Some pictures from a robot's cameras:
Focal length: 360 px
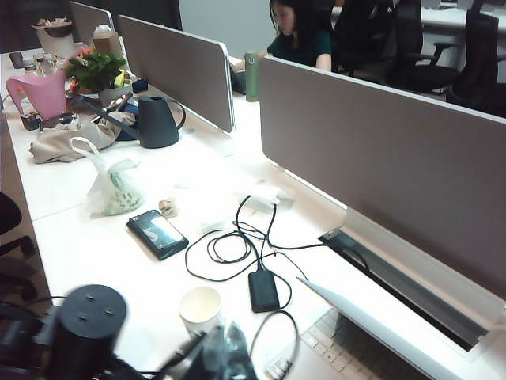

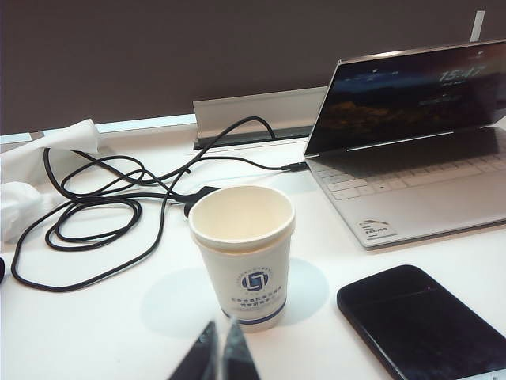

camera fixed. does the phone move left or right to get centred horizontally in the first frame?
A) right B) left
A
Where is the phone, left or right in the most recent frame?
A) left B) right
B
